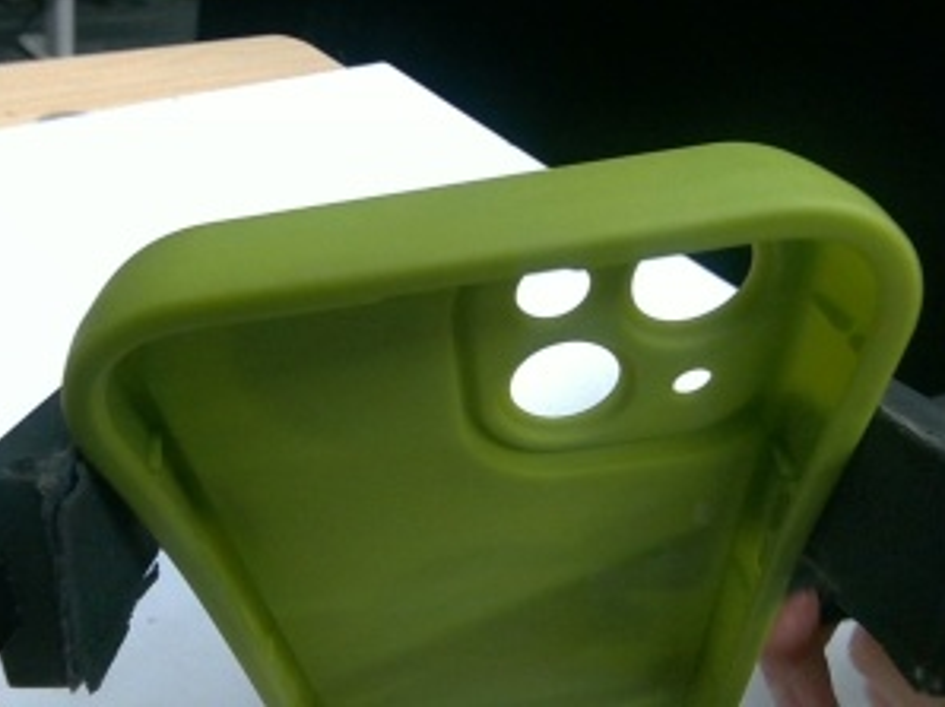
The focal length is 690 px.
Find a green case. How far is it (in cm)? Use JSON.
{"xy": [499, 470], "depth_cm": 8.5}
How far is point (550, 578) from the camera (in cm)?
9.7
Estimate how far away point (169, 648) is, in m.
0.189
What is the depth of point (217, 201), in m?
0.341
